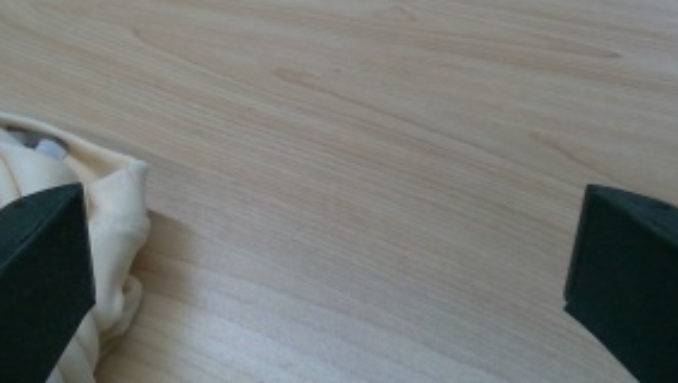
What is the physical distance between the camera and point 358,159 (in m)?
0.216

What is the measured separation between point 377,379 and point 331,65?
143mm

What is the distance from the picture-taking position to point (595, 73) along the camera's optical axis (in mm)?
235

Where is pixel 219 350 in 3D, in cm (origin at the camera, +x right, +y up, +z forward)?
(-4.1, -5.4, 17.5)

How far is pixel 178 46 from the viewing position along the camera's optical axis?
0.262 m

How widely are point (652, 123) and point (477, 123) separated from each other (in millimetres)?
66

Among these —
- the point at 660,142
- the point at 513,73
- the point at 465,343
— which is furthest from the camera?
the point at 513,73

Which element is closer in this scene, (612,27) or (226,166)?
(226,166)

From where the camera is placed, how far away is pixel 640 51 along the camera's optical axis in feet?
0.788

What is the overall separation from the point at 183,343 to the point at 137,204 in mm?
51

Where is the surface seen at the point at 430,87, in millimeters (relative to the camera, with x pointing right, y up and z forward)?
(40, 47, 236)

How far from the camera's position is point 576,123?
0.722 ft

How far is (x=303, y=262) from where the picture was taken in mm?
192

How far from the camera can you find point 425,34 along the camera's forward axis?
10.04 inches

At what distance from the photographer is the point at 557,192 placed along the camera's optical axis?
20.3 cm

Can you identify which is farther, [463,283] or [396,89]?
[396,89]

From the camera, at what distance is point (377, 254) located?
7.56 inches

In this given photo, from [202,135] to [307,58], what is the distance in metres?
0.065

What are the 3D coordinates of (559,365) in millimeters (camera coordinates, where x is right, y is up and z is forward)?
(66, -53, 169)

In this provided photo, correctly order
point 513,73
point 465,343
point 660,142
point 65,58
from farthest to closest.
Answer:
point 65,58 > point 513,73 > point 660,142 > point 465,343

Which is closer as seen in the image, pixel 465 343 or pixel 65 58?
pixel 465 343

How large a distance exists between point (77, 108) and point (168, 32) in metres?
0.064

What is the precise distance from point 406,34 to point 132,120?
13.8 cm
